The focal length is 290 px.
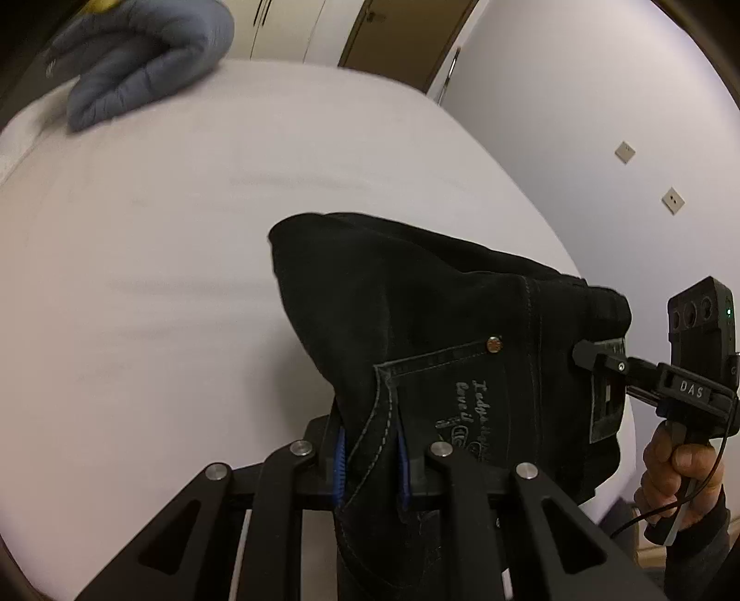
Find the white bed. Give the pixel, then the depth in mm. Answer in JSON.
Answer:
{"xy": [162, 278], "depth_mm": 207}

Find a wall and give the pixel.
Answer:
(601,116)

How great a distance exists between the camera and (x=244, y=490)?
6.3cm

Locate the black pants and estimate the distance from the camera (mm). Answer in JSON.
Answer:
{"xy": [416, 315], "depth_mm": 143}

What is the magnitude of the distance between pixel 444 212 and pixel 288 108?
411 millimetres

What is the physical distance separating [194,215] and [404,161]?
0.359 meters

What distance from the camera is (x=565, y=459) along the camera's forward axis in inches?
5.88

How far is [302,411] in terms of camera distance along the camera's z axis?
19.3 centimetres

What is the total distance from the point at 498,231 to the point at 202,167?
45.3cm

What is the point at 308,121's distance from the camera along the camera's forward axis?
0.449 metres

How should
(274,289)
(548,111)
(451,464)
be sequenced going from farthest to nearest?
(548,111), (274,289), (451,464)

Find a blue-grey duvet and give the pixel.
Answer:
(139, 60)

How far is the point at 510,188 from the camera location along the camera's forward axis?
22.27 inches

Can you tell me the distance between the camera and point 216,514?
0.050 meters

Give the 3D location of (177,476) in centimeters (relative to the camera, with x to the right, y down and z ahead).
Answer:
(-13.1, 10.8, 13.8)

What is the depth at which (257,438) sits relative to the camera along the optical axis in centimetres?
17.3

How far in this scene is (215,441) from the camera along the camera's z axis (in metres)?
0.162

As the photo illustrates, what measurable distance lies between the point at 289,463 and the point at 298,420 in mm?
123

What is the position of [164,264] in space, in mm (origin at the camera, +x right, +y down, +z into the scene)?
(-194, -50, 214)

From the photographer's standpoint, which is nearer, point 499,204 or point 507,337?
point 507,337

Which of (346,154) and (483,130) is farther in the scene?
(483,130)
